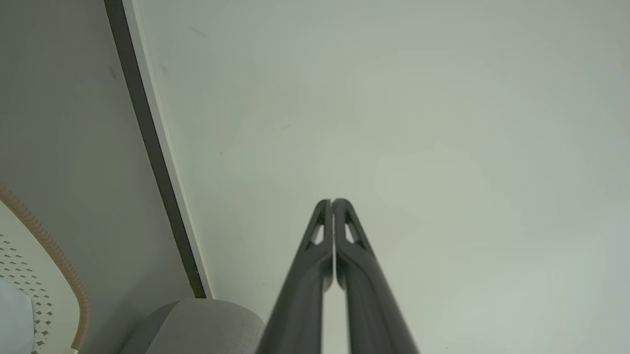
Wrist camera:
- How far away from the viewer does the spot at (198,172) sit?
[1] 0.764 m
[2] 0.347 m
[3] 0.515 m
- [1] 0.764 m
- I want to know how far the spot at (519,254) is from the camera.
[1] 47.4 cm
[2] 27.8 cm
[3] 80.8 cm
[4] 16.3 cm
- [3] 80.8 cm
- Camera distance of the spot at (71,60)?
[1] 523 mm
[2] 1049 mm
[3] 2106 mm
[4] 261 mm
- [1] 523 mm
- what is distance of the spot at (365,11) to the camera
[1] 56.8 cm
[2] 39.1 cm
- [1] 56.8 cm
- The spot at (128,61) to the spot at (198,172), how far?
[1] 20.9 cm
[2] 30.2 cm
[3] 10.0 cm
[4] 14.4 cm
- [2] 30.2 cm
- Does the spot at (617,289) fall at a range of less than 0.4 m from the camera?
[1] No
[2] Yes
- [1] No
